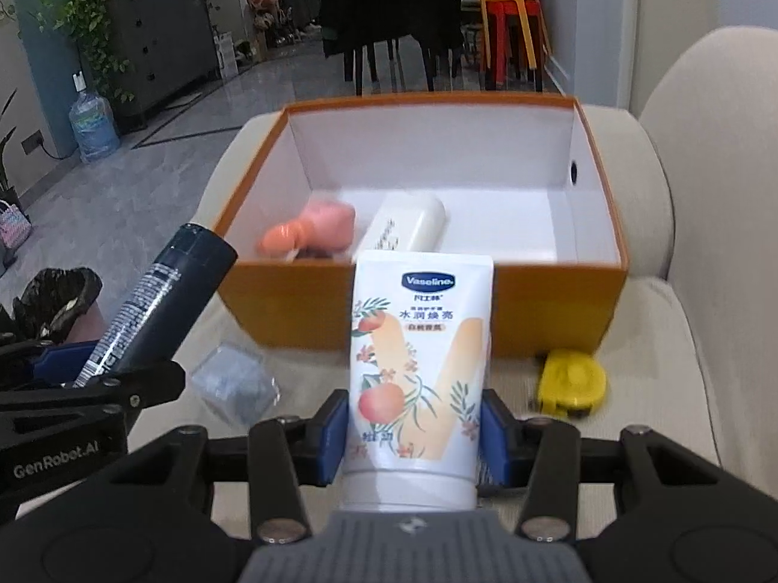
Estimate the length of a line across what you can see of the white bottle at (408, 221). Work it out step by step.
Actual span ≈ 7.3 cm
Endpoints: (370, 224), (445, 219)
Apparent span = √((445 − 370)² + (224 − 219)²) = 75 px
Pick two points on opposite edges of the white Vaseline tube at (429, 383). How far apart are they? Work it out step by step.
Actual span ≈ 3.8 cm
Endpoints: (349, 379), (482, 387)
Apparent span = √((482 − 349)² + (387 − 379)²) = 133 px
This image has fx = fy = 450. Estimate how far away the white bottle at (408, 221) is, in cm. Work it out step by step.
Distance = focal length × actual span ÷ apparent span = 450 × 7.3 ÷ 75 = 43.8 cm
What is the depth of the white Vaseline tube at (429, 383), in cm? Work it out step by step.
Distance = focal length × actual span ÷ apparent span = 450 × 3.8 ÷ 133 = 12.9 cm
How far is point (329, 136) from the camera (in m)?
0.44
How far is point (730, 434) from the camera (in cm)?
27.3
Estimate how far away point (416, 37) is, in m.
1.86
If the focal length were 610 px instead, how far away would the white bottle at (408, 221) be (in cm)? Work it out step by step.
Distance = focal length × actual span ÷ apparent span = 610 × 7.3 ÷ 75 = 59.4 cm
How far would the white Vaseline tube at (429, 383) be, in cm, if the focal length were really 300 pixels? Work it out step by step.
Distance = focal length × actual span ÷ apparent span = 300 × 3.8 ÷ 133 = 8.6 cm
